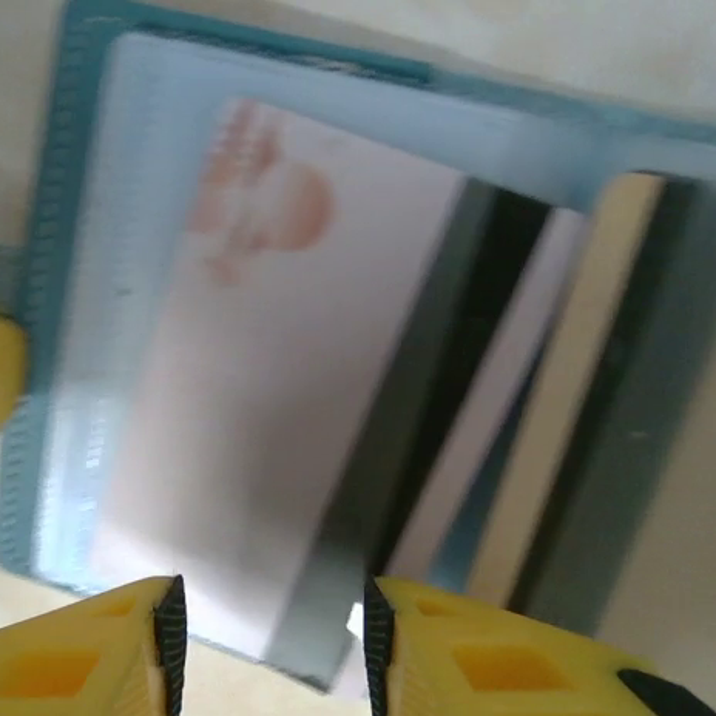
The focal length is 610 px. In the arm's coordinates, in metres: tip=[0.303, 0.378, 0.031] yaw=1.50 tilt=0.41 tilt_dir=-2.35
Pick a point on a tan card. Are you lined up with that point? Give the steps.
Tan card: at (568, 386)
Where the gripper would land: (293, 576)
Error right in the image ≈ 0.039 m
Error up in the image ≈ 0.036 m
Image right, in the arm's axes = (cos(yaw), sin(yaw)) = (cos(1.50), sin(1.50)) = (0.071, 0.997)
Image up, in the arm's axes = (-sin(yaw), cos(yaw)) = (-0.997, 0.071)
Move = error right × image right + error up × image up = 0.039 × (0.071, 0.997) + 0.036 × (-0.997, 0.071) = (-0.033, 0.041) m
New position = tip + move = (0.303, 0.378) + (-0.033, 0.041) = (0.270, 0.419) m
Distance to move = √((-0.033)² + 0.041²) = 0.053 m
Lined up (within 0.02 m)? 0.053 ≥ 0.02, so no
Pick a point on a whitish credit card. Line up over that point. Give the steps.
Whitish credit card: at (272, 355)
Where the gripper would land: (293, 576)
Error right in the image ≈ -0.005 m
Error up in the image ≈ 0.038 m
Image right, in the arm's axes = (cos(yaw), sin(yaw)) = (cos(1.50), sin(1.50)) = (0.071, 0.997)
Image up, in the arm's axes = (-sin(yaw), cos(yaw)) = (-0.997, 0.071)
Move = error right × image right + error up × image up = -0.005 × (0.071, 0.997) + 0.038 × (-0.997, 0.071) = (-0.038, -0.002) m
New position = tip + move = (0.303, 0.378) + (-0.038, -0.002) = (0.265, 0.376) m
Distance to move = √((-0.038)² + (-0.002)²) = 0.038 m
Lined up to begin with (within 0.02 m)? 0.038 ≥ 0.02, so no
